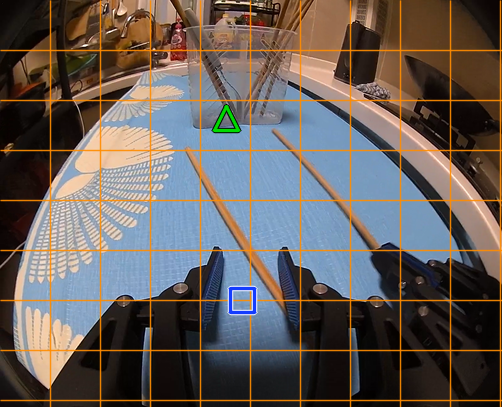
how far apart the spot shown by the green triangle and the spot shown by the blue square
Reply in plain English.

The distance of the spot shown by the green triangle from the spot shown by the blue square is about 24.9 centimeters.

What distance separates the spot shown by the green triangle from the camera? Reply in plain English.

The camera's distance to the spot shown by the green triangle comes out to 26.8 centimeters.

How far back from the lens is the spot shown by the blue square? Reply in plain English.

In this image, the depth of the spot shown by the blue square is roughly 10.7 centimeters.

